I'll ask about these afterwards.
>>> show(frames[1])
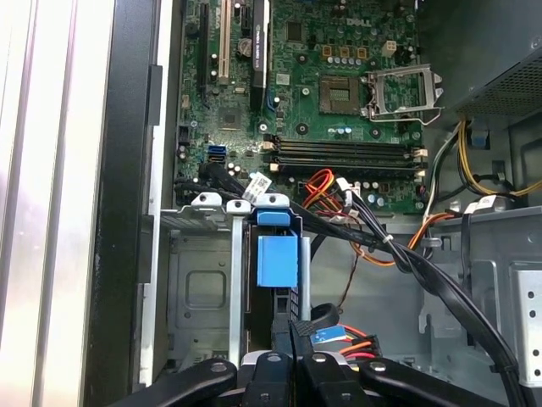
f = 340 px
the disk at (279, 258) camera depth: 0.17 m
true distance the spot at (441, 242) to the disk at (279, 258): 0.19 m
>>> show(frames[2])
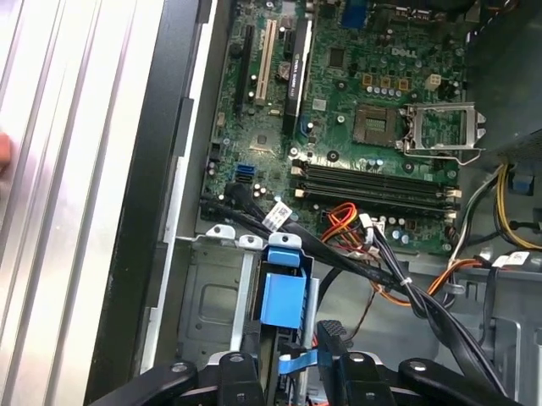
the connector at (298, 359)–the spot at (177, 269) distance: 0.16 m
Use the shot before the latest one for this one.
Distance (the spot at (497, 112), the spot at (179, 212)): 0.32 m
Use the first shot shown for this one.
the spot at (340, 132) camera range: 0.33 m
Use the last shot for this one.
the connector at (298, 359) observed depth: 0.15 m
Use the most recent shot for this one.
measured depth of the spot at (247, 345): 0.13 m
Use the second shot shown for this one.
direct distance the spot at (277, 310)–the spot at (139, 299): 0.07 m
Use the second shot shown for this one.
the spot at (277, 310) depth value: 0.17 m
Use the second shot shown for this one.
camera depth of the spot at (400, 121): 0.33 m
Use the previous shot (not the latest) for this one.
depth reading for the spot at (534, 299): 0.18 m
